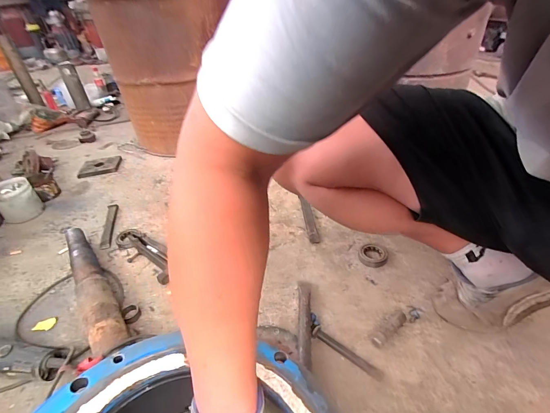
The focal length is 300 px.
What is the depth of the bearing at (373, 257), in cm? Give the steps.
Opposite edges: (358, 255), (388, 255)
Physical size: about 7.7 cm
Size in pixels = 388 - 358 = 30 px
Depth = focal length * physical size / size in pixels = 300 * 7.7 / 30 = 77.0 cm
